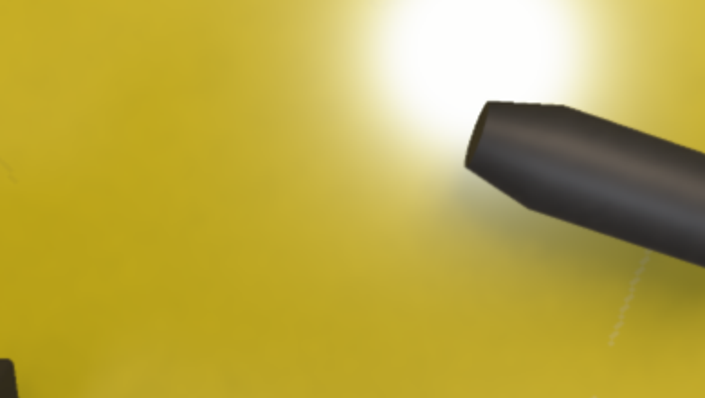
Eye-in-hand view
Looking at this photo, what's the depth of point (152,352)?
About 0.120 m.

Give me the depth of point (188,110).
About 0.111 m.

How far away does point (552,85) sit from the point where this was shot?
About 0.108 m.

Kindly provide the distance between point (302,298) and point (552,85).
About 0.035 m.

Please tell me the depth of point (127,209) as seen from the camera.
About 0.115 m.

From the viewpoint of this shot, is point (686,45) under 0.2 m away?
Yes.

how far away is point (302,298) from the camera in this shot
About 0.117 m.

